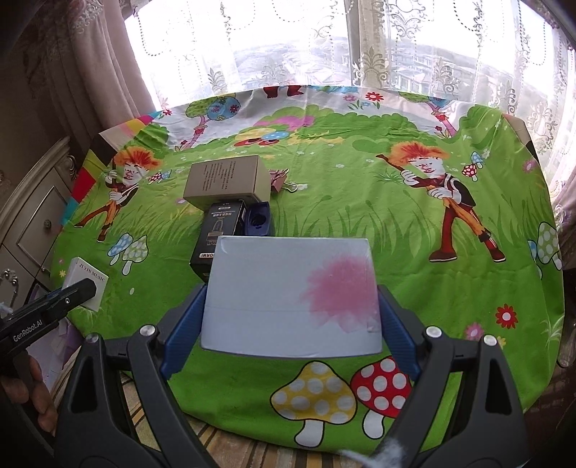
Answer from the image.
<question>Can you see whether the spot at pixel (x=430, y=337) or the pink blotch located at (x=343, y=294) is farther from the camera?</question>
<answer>The pink blotch located at (x=343, y=294) is the more distant one.</answer>
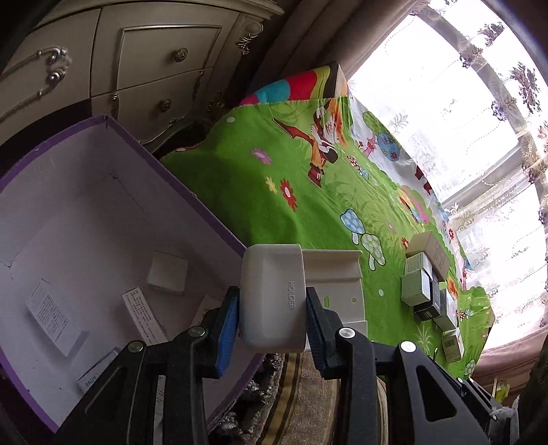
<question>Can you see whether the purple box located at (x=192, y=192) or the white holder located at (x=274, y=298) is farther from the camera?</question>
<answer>The purple box is the more distant one.</answer>
